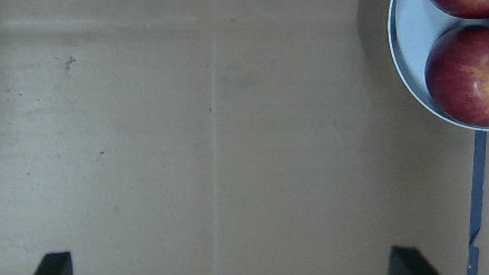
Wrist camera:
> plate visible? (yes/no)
Yes
